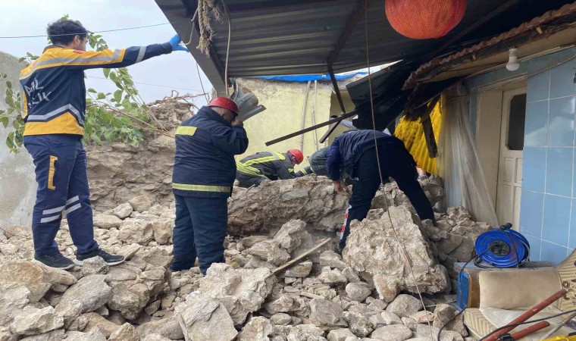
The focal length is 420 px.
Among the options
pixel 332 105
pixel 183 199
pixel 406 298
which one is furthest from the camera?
pixel 332 105

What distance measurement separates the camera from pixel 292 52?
4133 millimetres

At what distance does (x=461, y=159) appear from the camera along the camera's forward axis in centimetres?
498

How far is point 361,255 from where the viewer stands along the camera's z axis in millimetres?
3533

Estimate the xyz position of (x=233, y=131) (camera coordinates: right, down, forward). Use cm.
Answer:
(-48, -35, 374)

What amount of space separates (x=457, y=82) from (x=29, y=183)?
212 inches

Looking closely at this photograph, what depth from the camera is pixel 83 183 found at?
3.27 m

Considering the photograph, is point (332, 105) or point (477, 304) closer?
point (477, 304)

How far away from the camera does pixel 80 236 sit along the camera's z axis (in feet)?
10.6

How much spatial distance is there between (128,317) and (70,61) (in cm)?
187

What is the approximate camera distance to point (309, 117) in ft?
30.6

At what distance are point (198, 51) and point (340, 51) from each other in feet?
4.81

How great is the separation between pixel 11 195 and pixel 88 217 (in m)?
2.72

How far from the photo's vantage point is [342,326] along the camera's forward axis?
2.81 m

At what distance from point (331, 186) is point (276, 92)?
183 inches

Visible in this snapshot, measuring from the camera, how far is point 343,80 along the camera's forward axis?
911 cm

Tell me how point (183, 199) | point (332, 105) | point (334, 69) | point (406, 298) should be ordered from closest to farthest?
point (406, 298), point (183, 199), point (334, 69), point (332, 105)

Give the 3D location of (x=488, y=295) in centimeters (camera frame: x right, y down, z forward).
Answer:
(131, 81, 273)

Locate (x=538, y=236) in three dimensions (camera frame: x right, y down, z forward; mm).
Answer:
(2054, 544, 3438)

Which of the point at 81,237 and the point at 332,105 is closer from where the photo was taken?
the point at 81,237

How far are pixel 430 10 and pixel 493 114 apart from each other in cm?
295

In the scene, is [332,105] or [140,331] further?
[332,105]

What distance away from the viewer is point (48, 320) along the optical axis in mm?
2400
